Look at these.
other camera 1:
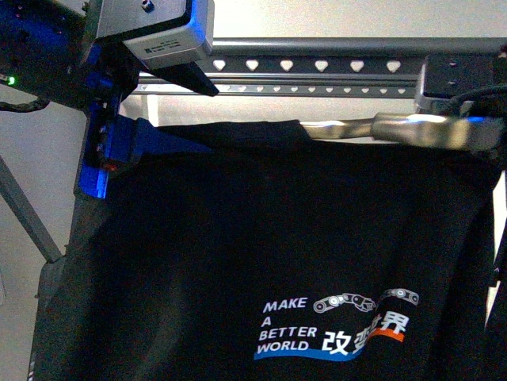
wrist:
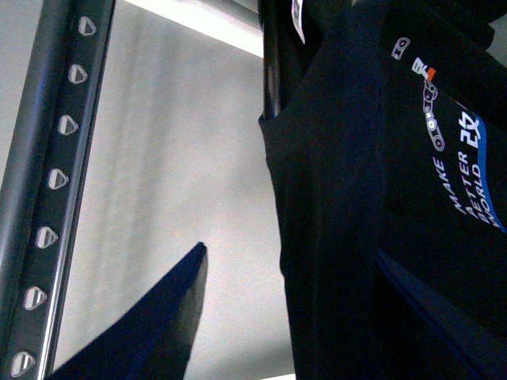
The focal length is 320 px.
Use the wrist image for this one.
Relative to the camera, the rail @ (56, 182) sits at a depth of 293 mm.
